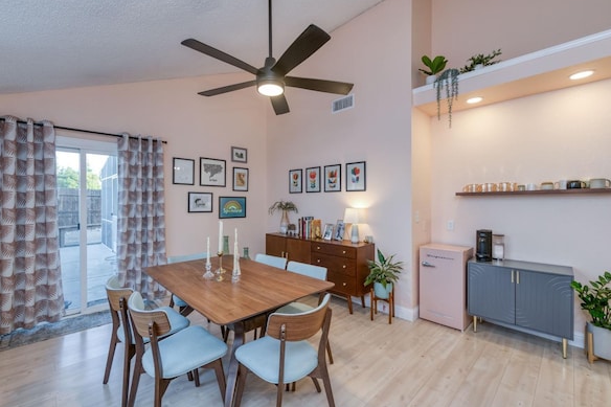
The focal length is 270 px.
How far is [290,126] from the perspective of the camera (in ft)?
15.7

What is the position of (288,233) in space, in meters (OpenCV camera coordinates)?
(-0.29, 0.51, 4.52)

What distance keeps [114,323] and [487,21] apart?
4.81 metres

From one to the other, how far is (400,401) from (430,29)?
419 centimetres

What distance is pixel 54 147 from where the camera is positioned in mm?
3007

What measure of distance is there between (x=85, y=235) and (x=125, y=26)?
2592 mm

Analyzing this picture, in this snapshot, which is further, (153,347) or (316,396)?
(316,396)

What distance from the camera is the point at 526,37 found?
296 cm

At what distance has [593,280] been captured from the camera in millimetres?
2623

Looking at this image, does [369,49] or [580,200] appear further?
[369,49]

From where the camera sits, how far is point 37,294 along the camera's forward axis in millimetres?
2938

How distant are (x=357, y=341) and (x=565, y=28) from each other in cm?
373

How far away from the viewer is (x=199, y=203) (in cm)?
433

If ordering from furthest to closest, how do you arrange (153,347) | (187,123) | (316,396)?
1. (187,123)
2. (316,396)
3. (153,347)

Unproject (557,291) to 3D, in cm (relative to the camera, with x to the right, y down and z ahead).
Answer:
(230, 80, 252)

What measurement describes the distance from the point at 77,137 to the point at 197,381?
10.2 ft

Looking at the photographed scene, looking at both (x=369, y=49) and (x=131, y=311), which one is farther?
(x=369, y=49)

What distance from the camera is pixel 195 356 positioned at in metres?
1.67

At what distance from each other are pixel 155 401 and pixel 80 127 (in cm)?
325

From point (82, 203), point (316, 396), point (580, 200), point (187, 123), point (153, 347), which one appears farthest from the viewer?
point (187, 123)

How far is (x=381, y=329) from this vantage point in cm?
309

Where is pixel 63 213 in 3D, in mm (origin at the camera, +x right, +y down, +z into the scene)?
(-2906, 126, 3221)

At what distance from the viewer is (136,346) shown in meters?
1.66
